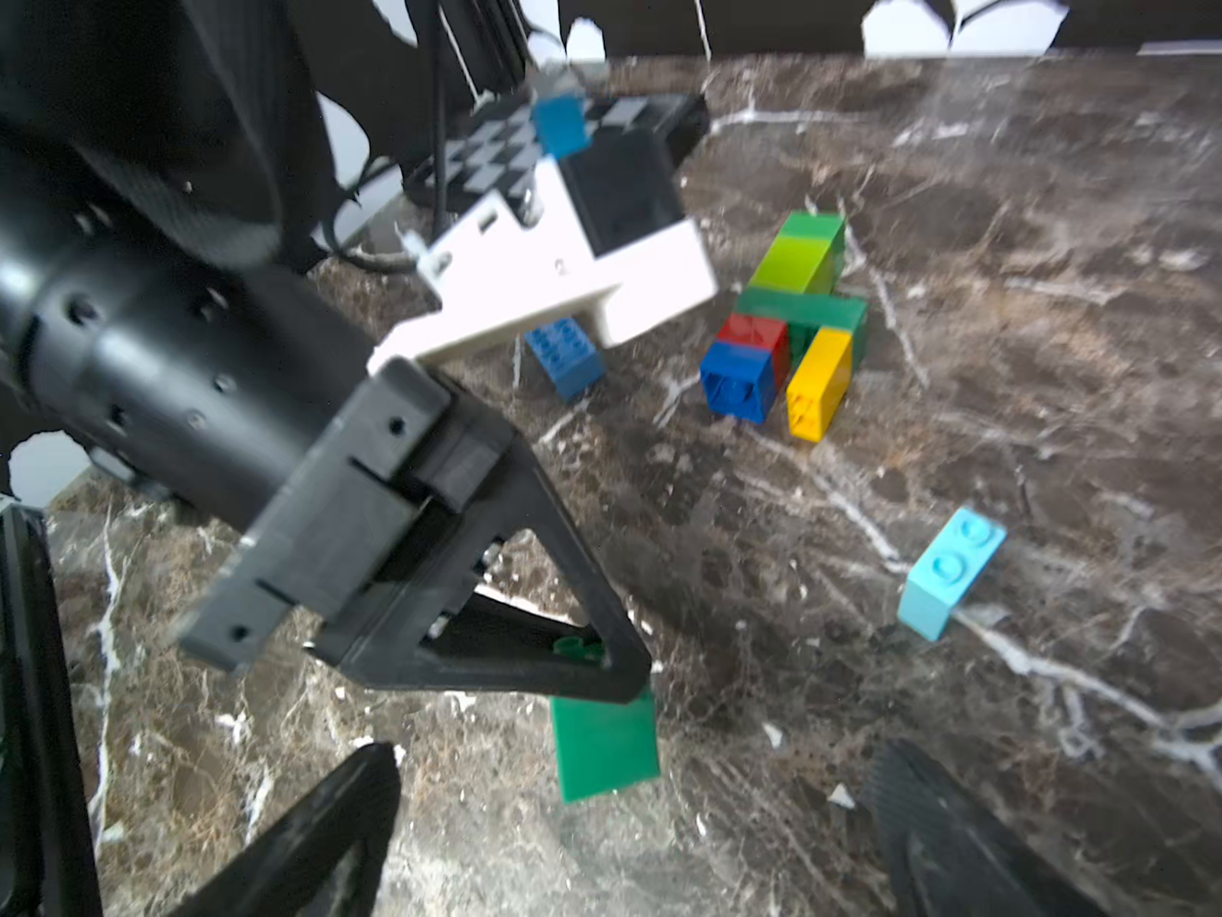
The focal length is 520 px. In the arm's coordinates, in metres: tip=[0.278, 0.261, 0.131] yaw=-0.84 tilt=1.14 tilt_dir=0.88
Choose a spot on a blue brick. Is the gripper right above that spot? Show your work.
Blue brick: at (946, 571)
Going straight down, the gripper lands at: (726, 829)
Gap right in the image ≈ 0.087 m
Gap up in the image ≈ 0.062 m
Image right, in the arm's axes = (cos(yaw), sin(yaw)) = (cos(-0.84), sin(-0.84)) = (0.667, -0.745)
Image up, in the arm's axes = (-sin(yaw), cos(yaw)) = (0.745, 0.667)
Move = gap right · image right + gap up · image up = 0.087 · (0.667, -0.745) + 0.062 · (0.745, 0.667) = (0.104, -0.023) m
New position = tip + move = (0.278, 0.261) + (0.104, -0.023) = (0.382, 0.238) m
Distance to move = √(0.104² + (-0.023)²) = 0.107 m
Lined up (within 0.02 m)? 0.107 ≥ 0.02, so no
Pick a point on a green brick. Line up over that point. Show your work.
Green brick: at (605, 733)
Going straight down, the gripper lands at: (726, 829)
Gap right in the image ≈ -0.026 m
Gap up in the image ≈ 0.019 m
Image right, in the arm's axes = (cos(yaw), sin(yaw)) = (cos(-0.84), sin(-0.84)) = (0.667, -0.745)
Image up, in the arm's axes = (-sin(yaw), cos(yaw)) = (0.745, 0.667)
Move = gap right · image right + gap up · image up = -0.026 · (0.667, -0.745) + 0.019 · (0.745, 0.667) = (-0.003, 0.032) m
New position = tip + move = (0.278, 0.261) + (-0.003, 0.032) = (0.275, 0.293) m
Distance to move = √((-0.003)² + 0.032²) = 0.032 m
Lined up to begin with (within 0.02 m)? 0.032 ≥ 0.02, so no
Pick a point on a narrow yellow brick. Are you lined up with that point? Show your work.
Narrow yellow brick: at (819, 383)
Going straight down, the gripper lands at: (726, 829)
Gap right in the image ≈ 0.065 m
Gap up in the image ≈ 0.154 m
Image right, in the arm's axes = (cos(yaw), sin(yaw)) = (cos(-0.84), sin(-0.84)) = (0.667, -0.745)
Image up, in the arm's axes = (-sin(yaw), cos(yaw)) = (0.745, 0.667)
Move = gap right · image right + gap up · image up = 0.065 · (0.667, -0.745) + 0.154 · (0.745, 0.667) = (0.158, 0.054) m
New position = tip + move = (0.278, 0.261) + (0.158, 0.054) = (0.436, 0.315) m
Distance to move = √(0.158² + 0.054²) = 0.167 m
Lined up (within 0.02 m)? 0.167 ≥ 0.02, so no
